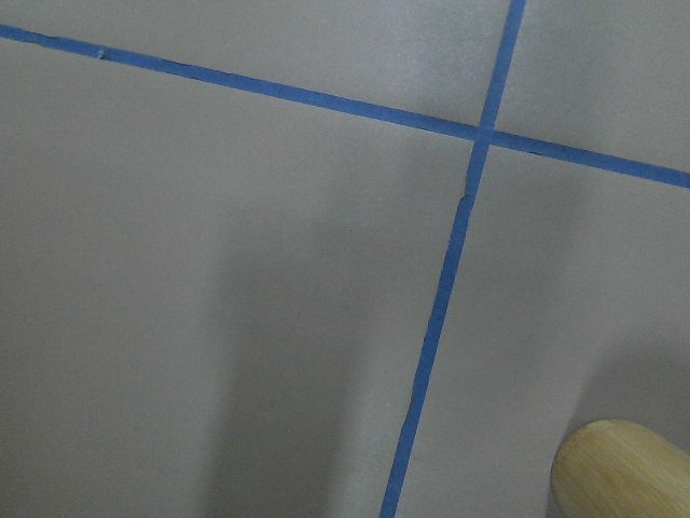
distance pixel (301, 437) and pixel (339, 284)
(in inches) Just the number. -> 4.3
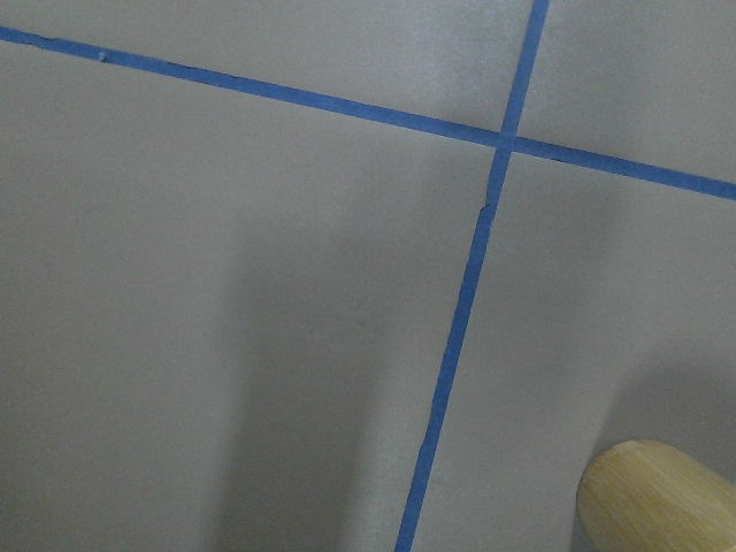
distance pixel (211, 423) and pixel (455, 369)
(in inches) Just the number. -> 6.6
